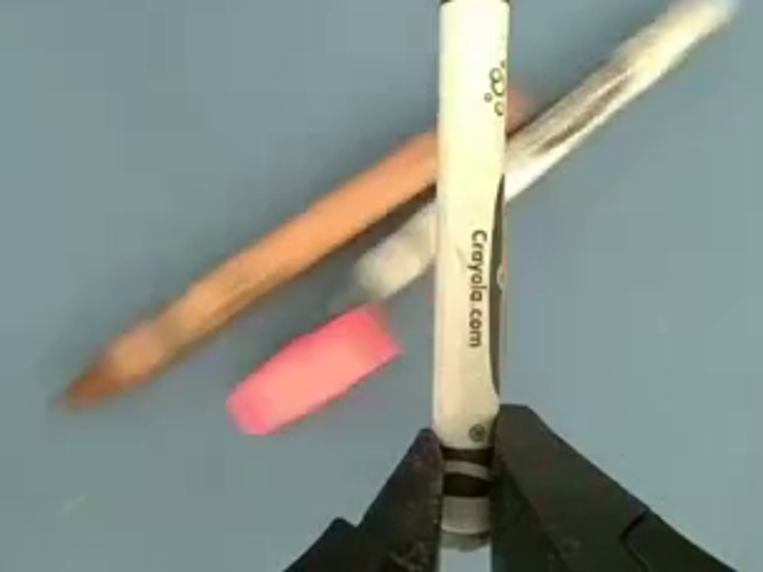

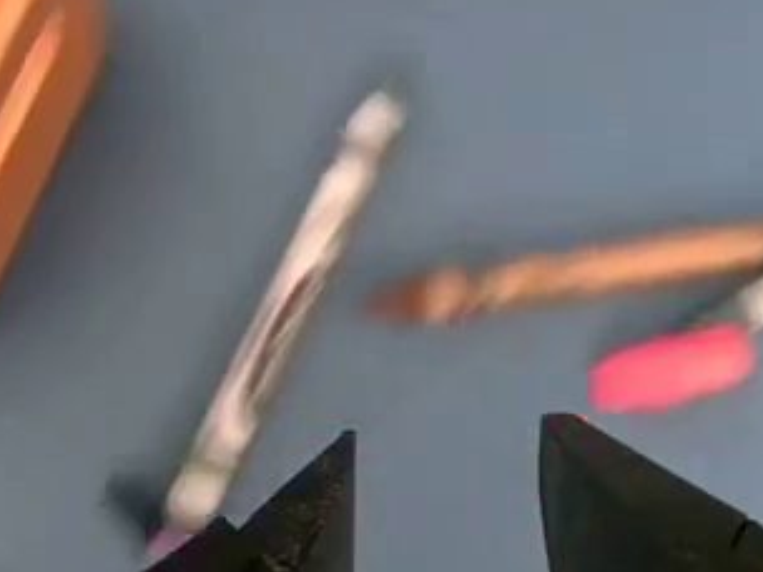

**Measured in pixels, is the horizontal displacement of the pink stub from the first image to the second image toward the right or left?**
Right.

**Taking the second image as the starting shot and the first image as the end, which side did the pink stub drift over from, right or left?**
Right.

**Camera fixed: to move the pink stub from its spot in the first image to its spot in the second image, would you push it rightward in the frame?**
Yes.

